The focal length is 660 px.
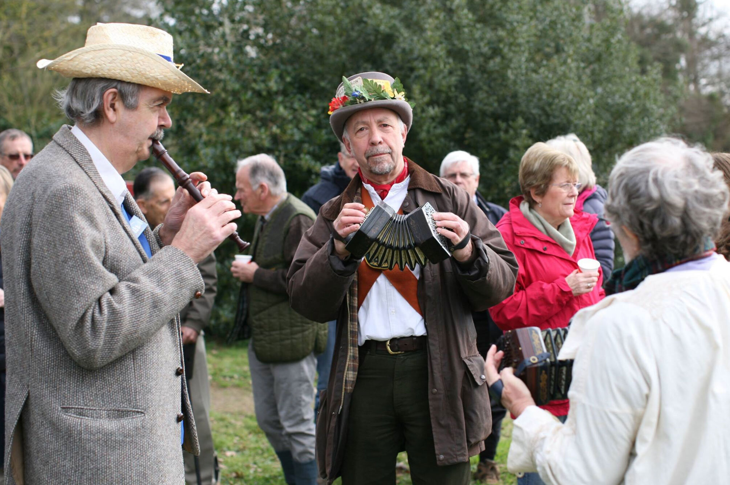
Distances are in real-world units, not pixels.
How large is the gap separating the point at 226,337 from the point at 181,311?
5.41 m

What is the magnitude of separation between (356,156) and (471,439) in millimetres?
1481

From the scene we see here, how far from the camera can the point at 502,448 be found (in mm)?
5762

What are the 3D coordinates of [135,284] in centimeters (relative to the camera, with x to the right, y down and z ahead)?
(-76, 14, 218)

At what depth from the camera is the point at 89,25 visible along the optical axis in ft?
46.2

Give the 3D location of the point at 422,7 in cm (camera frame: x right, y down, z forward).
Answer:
(81, -332, 927)

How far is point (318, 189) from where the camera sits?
247 inches

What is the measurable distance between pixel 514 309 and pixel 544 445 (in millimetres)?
1735

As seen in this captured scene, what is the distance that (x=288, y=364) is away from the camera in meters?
4.82

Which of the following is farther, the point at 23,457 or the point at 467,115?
the point at 467,115

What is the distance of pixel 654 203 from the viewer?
6.13 ft

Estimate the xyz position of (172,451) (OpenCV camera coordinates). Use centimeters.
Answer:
(-70, 76, 238)

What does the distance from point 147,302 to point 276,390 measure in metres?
2.84

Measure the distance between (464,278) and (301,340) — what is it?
2143 mm

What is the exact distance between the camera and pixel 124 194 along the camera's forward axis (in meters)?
2.50

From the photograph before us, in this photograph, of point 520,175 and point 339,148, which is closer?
point 520,175

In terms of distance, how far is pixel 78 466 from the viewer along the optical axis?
215 cm

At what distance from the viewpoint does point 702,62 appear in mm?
18422

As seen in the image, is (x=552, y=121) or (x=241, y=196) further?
(x=552, y=121)

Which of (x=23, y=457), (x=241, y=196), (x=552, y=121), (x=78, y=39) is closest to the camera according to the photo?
(x=23, y=457)

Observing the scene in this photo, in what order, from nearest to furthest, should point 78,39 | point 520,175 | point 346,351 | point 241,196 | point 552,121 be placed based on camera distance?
point 346,351 < point 520,175 < point 241,196 < point 552,121 < point 78,39

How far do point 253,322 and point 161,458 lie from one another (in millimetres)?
2631

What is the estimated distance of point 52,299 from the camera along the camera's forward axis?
2.09 meters
